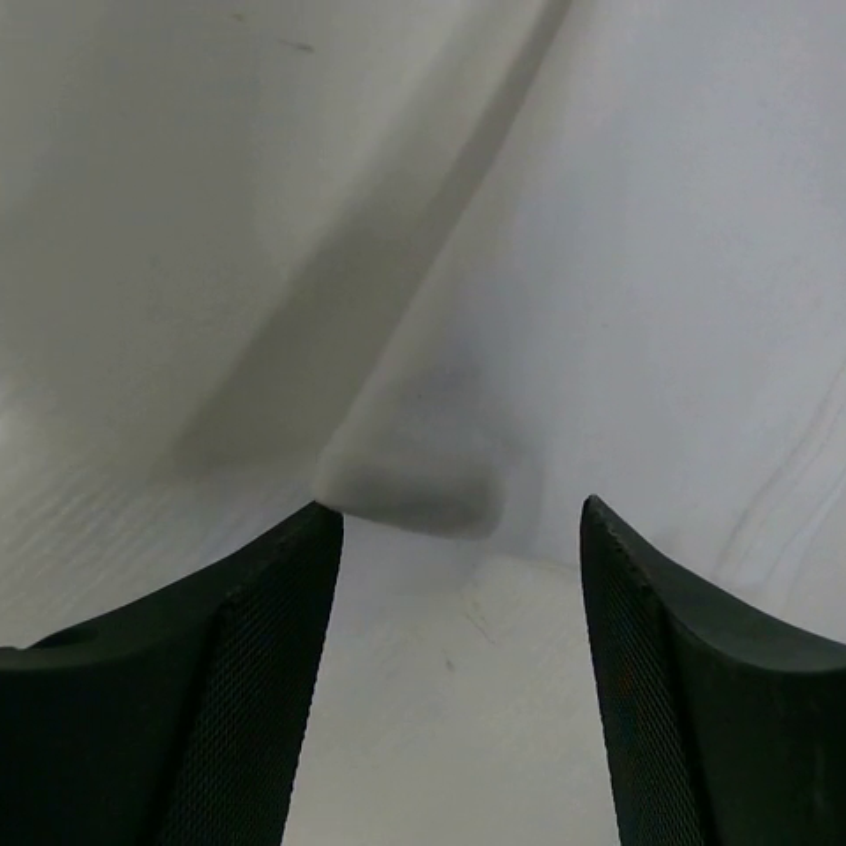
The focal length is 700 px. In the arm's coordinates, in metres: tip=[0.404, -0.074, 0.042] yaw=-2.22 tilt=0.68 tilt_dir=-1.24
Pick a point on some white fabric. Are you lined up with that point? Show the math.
White fabric: at (455, 268)
Spot straight below the gripper: (411, 458)
Error right in the picture ≈ 0.012 m
Error up in the picture ≈ 0.047 m
Picture right, in the arm's axes = (cos(yaw), sin(yaw)) = (cos(-2.22), sin(-2.22)) = (-0.605, -0.797)
Picture up, in the arm's axes = (-sin(yaw), cos(yaw)) = (0.797, -0.605)
Move = error right * picture right + error up * picture up = 0.012 * (-0.605, -0.797) + 0.047 * (0.797, -0.605) = (0.030, -0.038) m
Target = tip + move = (0.404, -0.074) + (0.030, -0.038) = (0.434, -0.112) m
Distance to move = sqrt(0.030^2 + (-0.038)^2) = 0.048 m
Lined up (within 0.02 m)? 0.048 >= 0.02, so no
